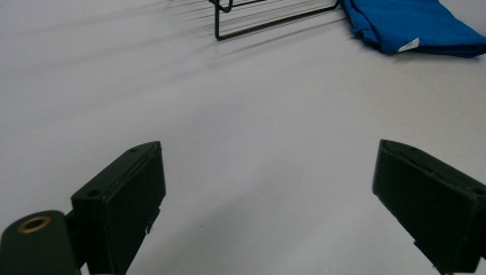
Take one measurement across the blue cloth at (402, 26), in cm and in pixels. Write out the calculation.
True size ≈ 15.1 cm
Endpoints: (352, 24), (471, 29)
Size in the image = √((471 − 352)² + (29 − 24)²) = 119 px
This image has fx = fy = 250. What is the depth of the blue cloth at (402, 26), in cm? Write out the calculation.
Depth = focal length × true size / size in the image = 250 × 15.1 / 119 = 31.7 cm
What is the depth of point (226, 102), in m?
0.20
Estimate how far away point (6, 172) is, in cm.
14.7
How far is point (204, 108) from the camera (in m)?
0.20
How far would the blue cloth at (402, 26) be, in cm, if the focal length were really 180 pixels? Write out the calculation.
Depth = focal length × true size / size in the image = 180 × 15.1 / 119 = 22.8 cm
